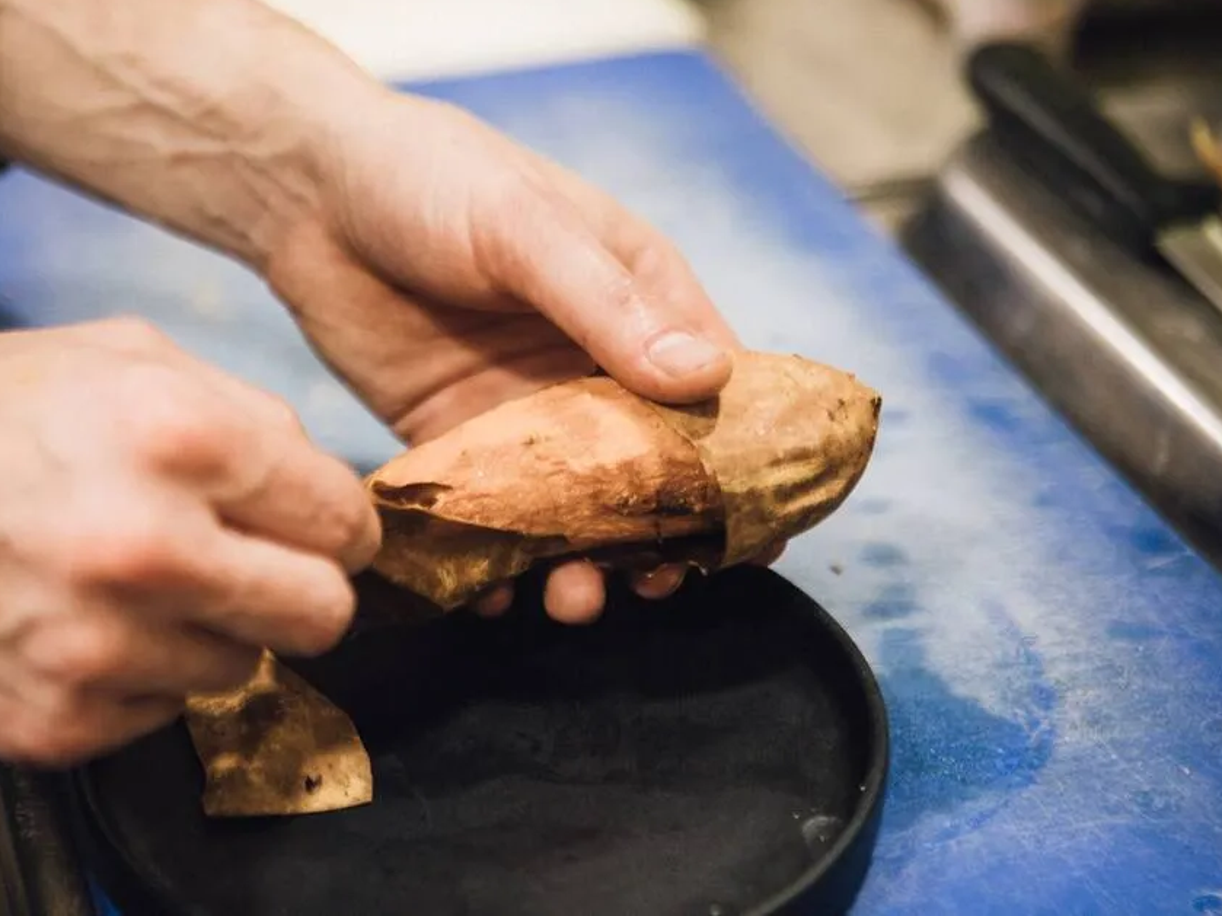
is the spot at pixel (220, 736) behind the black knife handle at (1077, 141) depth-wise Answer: no
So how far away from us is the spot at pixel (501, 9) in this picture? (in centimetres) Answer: 93.5 centimetres, roughly.
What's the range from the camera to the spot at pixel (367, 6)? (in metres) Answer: It's 0.942 metres away.
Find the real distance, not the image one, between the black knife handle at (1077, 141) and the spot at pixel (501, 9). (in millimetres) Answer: They're about 284 millimetres apart.
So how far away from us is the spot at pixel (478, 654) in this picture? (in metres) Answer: 0.580 metres or so.
